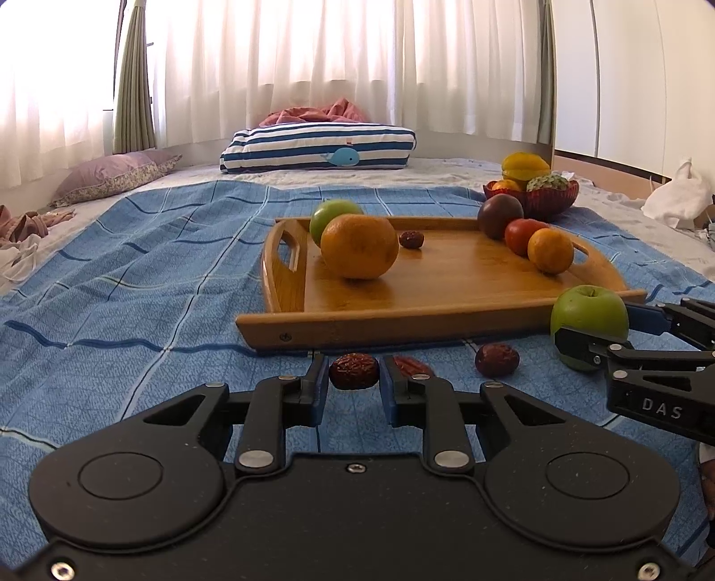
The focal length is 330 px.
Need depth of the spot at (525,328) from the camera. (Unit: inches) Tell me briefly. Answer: Roughly 9.1 inches.
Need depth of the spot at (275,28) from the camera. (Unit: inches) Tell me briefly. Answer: Roughly 51.0 inches.
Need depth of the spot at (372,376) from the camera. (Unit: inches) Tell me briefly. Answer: Roughly 5.5 inches.
